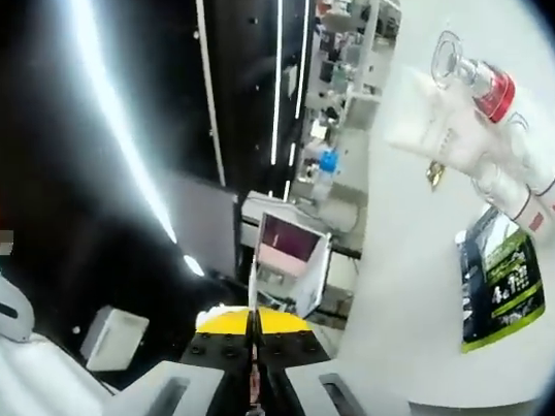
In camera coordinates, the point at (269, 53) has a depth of 365 centimetres.
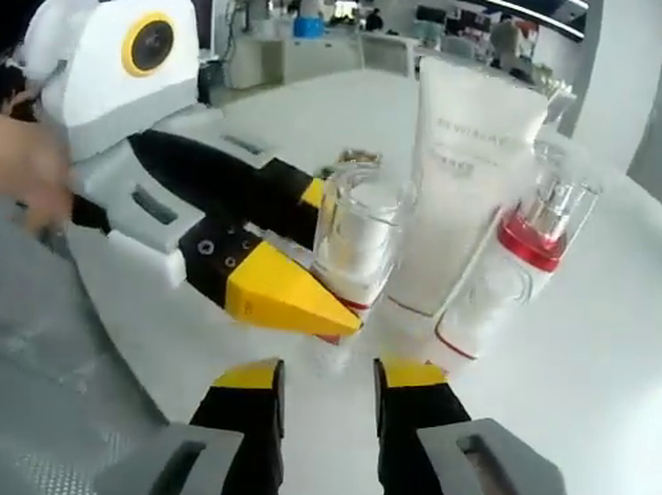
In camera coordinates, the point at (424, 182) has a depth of 13 centimetres.
